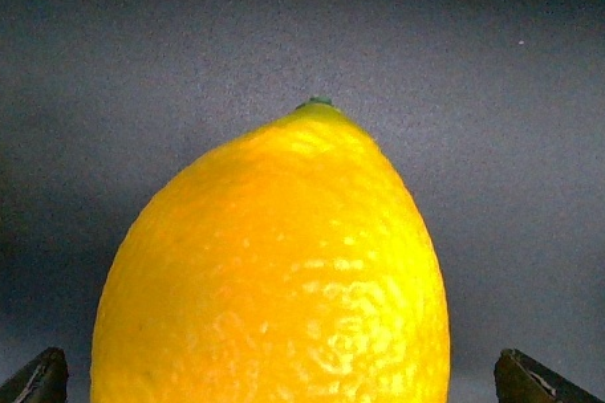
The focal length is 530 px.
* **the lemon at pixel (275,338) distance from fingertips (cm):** 3.4
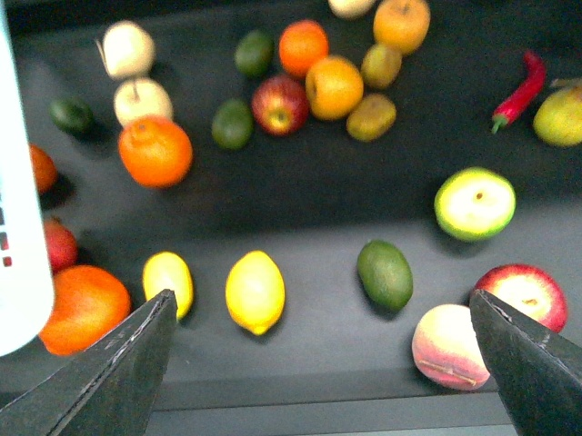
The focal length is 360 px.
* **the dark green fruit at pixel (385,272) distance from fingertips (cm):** 31.0
